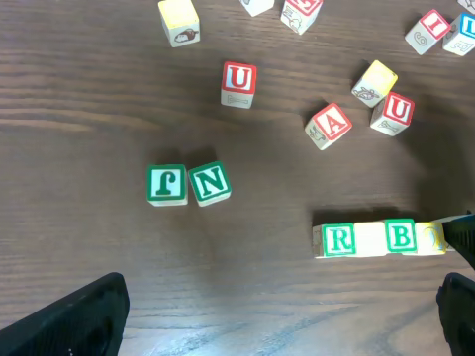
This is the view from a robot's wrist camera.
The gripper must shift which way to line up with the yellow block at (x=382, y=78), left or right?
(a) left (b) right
(b) right
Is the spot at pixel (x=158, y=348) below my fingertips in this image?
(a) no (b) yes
(b) yes
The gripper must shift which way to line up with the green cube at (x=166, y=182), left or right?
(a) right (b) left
(b) left
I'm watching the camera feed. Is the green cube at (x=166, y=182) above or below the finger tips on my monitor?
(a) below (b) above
(b) above
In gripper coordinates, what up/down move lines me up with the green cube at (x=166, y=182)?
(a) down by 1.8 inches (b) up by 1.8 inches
(a) down by 1.8 inches
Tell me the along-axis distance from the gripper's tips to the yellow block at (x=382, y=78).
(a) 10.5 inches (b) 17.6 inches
(a) 10.5 inches
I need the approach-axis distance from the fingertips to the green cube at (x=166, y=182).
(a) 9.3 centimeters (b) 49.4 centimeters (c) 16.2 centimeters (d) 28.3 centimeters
(c) 16.2 centimeters
